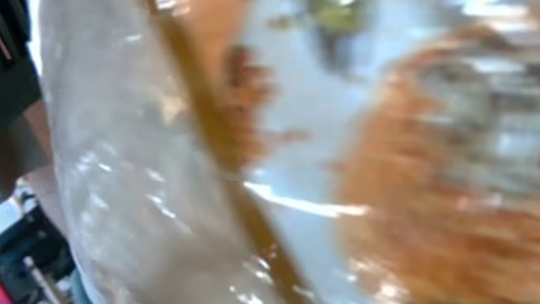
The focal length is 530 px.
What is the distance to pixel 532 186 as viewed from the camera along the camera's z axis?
0.07 meters

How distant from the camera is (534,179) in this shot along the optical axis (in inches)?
2.74

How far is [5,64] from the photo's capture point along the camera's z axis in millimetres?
141

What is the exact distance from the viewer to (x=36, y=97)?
14.5cm

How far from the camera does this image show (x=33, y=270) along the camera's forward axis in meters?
2.87

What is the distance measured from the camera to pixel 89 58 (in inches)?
5.32
